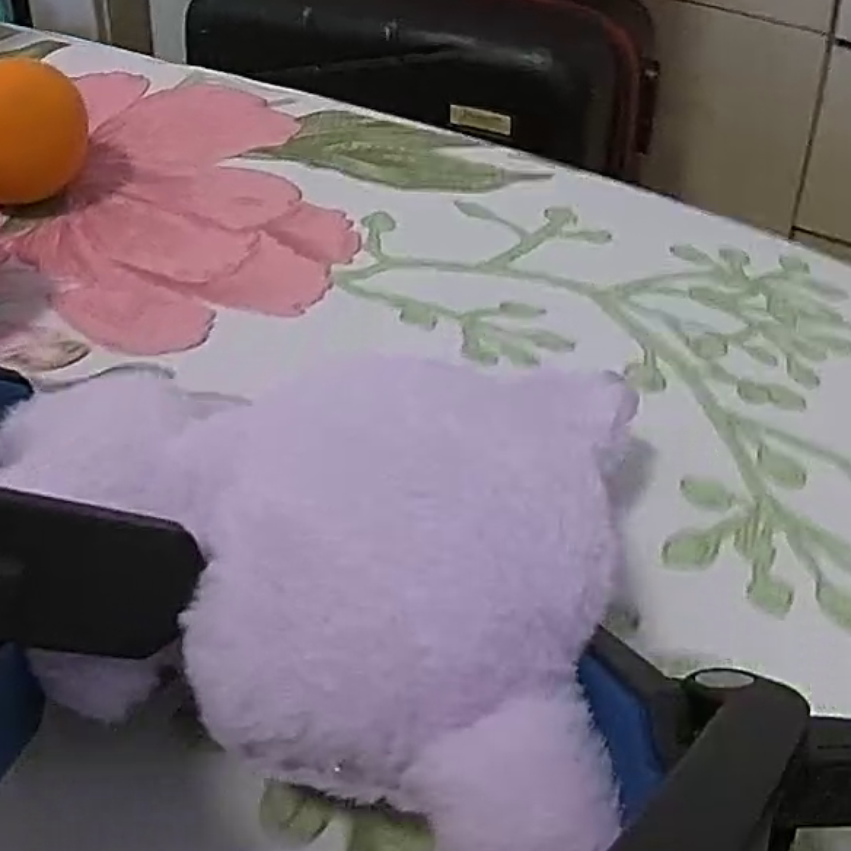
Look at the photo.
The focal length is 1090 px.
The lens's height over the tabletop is fourteen centimetres.
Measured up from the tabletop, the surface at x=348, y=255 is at zero centimetres.
